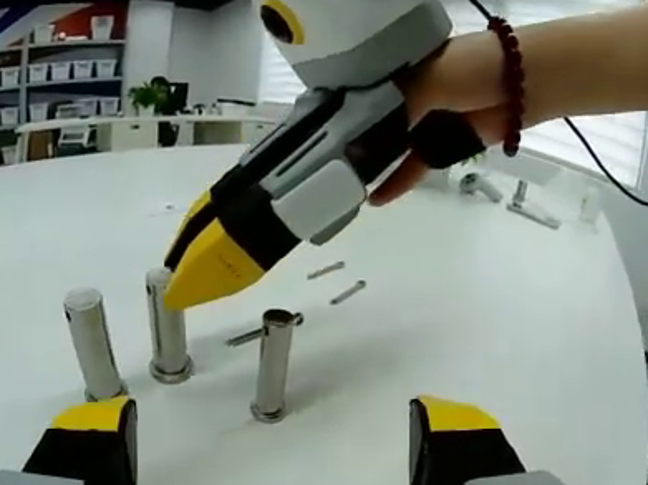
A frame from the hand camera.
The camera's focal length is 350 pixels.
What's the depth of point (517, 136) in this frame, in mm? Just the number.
141
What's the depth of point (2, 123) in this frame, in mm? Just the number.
3041
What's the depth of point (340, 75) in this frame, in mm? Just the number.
139
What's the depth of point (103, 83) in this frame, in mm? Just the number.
3944
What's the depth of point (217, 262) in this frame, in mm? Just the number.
143
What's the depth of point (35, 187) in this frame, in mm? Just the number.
475
